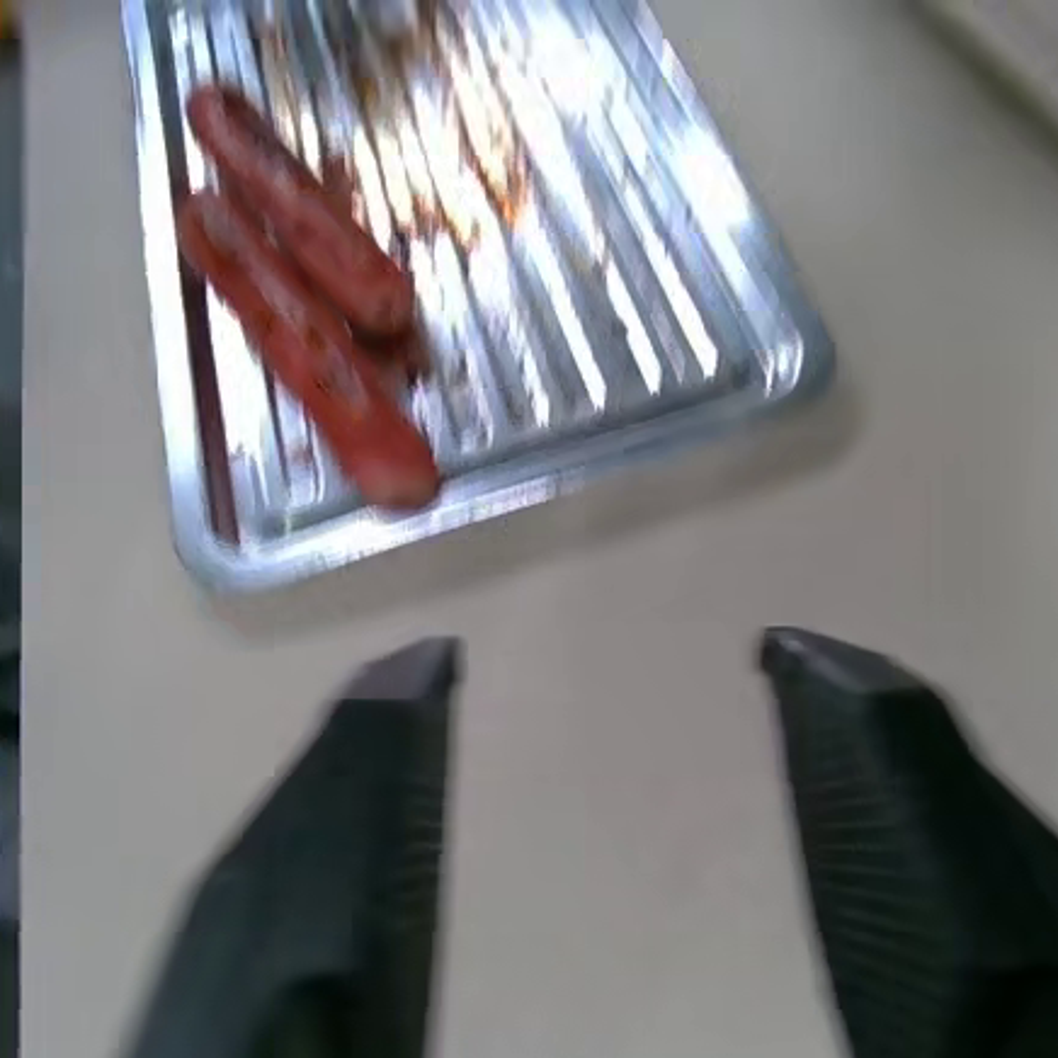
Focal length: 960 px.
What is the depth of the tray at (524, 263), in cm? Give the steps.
Actual size ≈ 15.7 cm
Edges: (151, 298), (777, 240)
Size in the image = √((777 − 151)² + (298 − 240)²) = 629 px
Depth = focal length × actual size ÷ size in the image = 960 × 15.7 ÷ 629 = 24.0 cm
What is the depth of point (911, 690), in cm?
7.7
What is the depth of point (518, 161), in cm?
26.1
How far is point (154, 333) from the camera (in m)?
0.236
